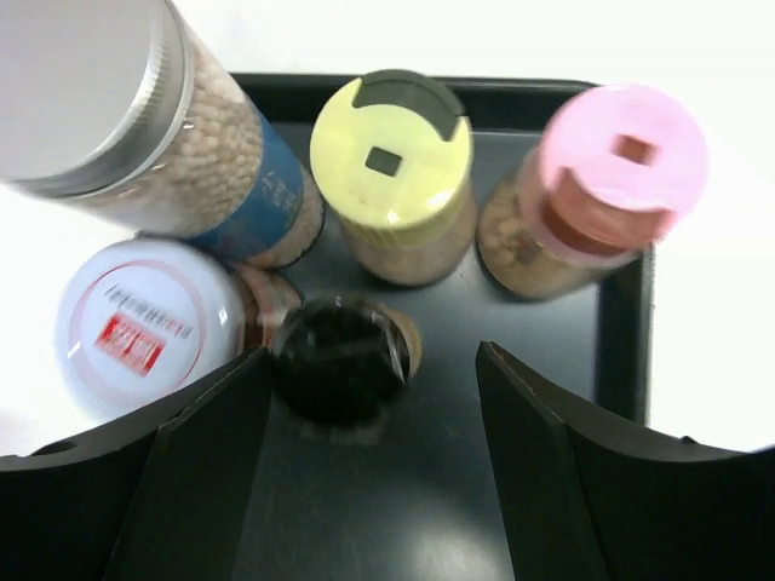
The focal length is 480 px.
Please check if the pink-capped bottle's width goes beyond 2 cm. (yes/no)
yes
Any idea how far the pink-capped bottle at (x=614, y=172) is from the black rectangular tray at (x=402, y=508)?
roughly 18.2 cm
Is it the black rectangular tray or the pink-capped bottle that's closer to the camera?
the pink-capped bottle
